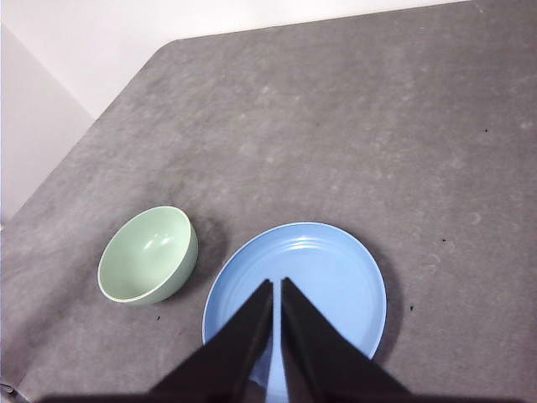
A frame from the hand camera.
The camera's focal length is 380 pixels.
The side of the gripper that the plate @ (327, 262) is on is the right.
The remaining forward travel before the fingers are even with the plate is 27 cm.
